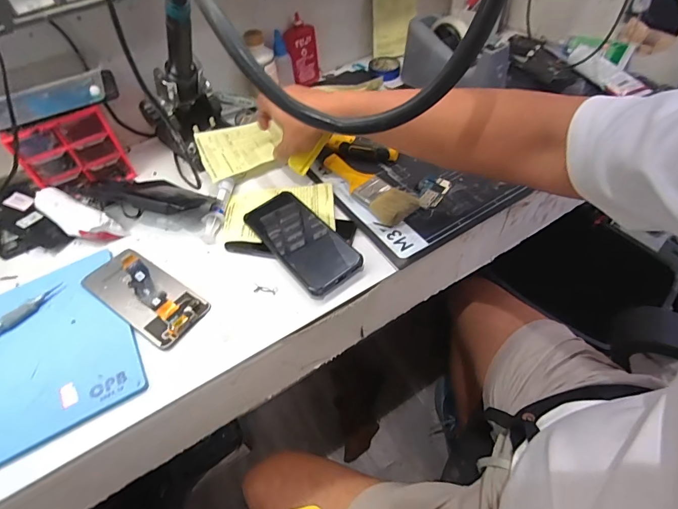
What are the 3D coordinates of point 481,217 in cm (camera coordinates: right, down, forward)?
(18.6, -4.8, 51.7)

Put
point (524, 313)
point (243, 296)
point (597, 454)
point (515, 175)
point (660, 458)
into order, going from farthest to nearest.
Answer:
point (524, 313)
point (243, 296)
point (515, 175)
point (597, 454)
point (660, 458)

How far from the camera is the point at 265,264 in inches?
19.32

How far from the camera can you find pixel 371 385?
1137 mm

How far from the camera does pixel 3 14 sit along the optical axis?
0.42 m

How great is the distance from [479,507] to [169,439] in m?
0.37

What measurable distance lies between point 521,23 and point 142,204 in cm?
80.9

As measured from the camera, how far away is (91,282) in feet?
1.58

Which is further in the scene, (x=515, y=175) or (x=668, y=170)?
(x=515, y=175)

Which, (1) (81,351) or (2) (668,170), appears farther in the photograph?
(1) (81,351)

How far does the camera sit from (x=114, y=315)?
17.63 inches

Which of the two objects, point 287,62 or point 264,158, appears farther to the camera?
point 287,62

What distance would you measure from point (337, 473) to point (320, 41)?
770mm

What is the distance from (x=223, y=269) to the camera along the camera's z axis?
495 millimetres

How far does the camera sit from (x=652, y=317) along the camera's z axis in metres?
0.52

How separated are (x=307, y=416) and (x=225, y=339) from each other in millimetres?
726

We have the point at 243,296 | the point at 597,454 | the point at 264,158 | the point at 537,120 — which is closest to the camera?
the point at 597,454

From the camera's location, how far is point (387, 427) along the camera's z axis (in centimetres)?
107.0

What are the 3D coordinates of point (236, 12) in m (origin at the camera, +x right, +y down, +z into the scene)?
(-0.172, -0.407, 0.662)

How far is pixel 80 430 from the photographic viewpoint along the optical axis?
1.232 ft

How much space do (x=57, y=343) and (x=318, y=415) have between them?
773 millimetres

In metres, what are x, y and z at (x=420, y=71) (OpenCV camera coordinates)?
(0.149, -0.336, 0.726)

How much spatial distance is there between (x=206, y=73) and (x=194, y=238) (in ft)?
1.10
